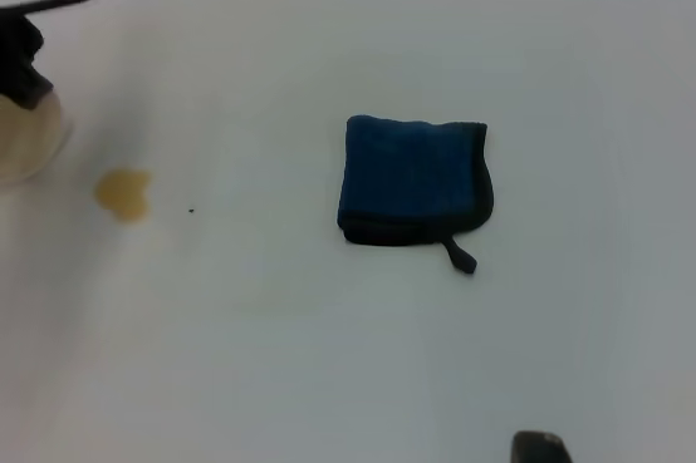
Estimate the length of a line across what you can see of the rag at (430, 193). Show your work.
Physical span ≈ 11.5 cm
Edge pixels: (342, 185), (492, 200)
Apparent span = √((492 − 342)² + (200 − 185)²) = 151 px
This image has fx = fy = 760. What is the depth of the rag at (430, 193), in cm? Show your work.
Depth = focal length × physical span ÷ apparent span = 760 × 11.5 ÷ 151 = 57.9 cm
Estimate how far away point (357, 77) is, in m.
0.666
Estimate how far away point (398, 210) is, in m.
0.570
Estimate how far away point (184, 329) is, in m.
0.535
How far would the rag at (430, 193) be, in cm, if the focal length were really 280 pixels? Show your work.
Depth = focal length × physical span ÷ apparent span = 280 × 11.5 ÷ 151 = 21.3 cm
